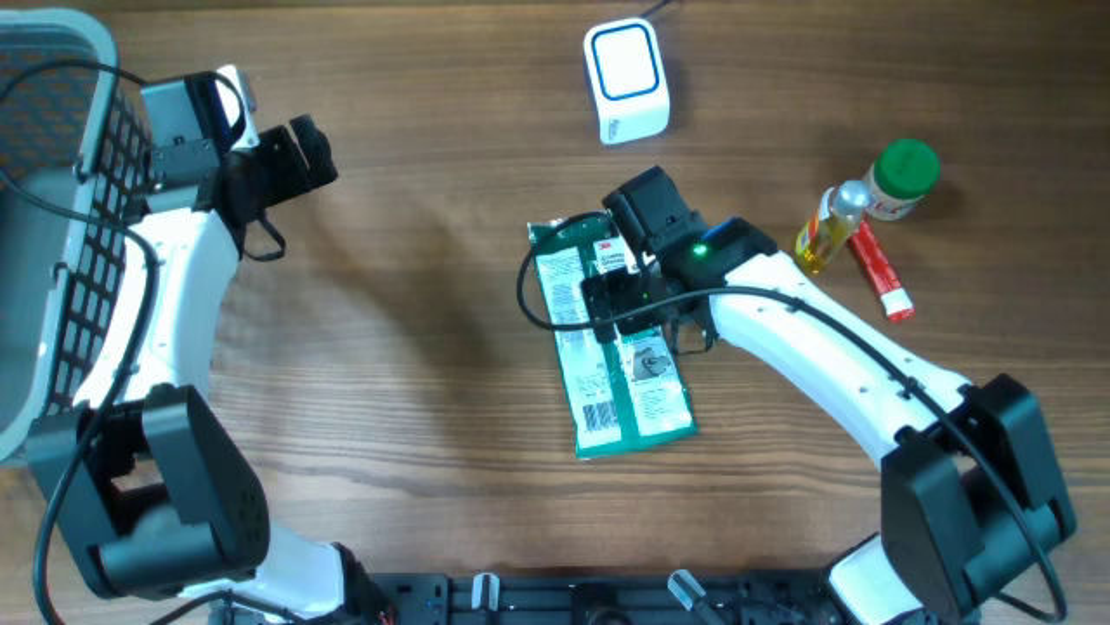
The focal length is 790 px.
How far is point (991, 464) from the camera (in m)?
0.477
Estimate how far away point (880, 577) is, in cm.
58.3
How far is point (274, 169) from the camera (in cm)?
74.5
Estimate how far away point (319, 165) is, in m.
0.773
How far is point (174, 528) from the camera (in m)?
0.451
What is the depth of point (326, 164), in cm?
77.2
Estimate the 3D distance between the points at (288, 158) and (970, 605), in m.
0.651
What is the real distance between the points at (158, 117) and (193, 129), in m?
0.026
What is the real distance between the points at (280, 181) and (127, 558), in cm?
40.6
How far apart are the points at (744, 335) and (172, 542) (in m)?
0.388
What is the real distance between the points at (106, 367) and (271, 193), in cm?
30.9
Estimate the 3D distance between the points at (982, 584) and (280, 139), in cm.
66.0
